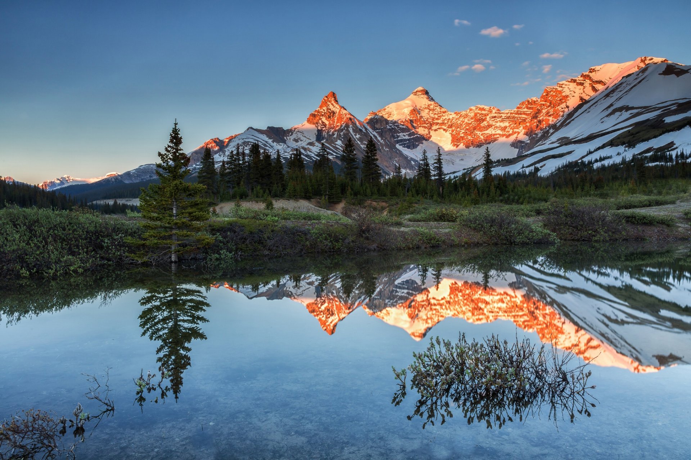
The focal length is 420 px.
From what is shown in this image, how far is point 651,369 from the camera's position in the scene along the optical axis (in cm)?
607

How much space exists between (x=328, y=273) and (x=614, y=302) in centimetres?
934

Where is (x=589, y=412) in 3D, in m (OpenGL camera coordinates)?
(2.84, -2.12, -4.85)

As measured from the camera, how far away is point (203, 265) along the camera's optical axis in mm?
18234

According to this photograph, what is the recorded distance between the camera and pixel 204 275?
51.6ft

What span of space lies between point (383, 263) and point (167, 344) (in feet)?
41.2

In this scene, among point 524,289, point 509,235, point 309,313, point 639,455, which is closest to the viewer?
point 639,455

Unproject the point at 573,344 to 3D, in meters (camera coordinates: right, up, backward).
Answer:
(3.87, -1.94, -7.07)

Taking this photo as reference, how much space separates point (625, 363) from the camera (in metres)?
6.25

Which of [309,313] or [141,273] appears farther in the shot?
[141,273]

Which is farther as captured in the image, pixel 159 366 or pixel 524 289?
pixel 524 289

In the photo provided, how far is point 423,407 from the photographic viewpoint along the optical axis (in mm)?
5086

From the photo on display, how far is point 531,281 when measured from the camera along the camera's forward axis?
44.0 feet

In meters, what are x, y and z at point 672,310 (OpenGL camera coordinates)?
(7.46, -1.84, -9.51)

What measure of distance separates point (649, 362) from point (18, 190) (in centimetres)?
7644

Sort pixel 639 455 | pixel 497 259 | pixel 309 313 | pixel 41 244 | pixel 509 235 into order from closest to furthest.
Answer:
pixel 639 455, pixel 309 313, pixel 41 244, pixel 497 259, pixel 509 235

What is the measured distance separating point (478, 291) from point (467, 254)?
1093 cm

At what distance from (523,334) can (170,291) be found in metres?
9.64

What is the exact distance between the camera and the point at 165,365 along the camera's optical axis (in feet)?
21.3

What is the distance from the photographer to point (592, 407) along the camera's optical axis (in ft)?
16.3

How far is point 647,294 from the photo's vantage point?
1137 cm

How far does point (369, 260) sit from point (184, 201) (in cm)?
882

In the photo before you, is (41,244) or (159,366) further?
(41,244)
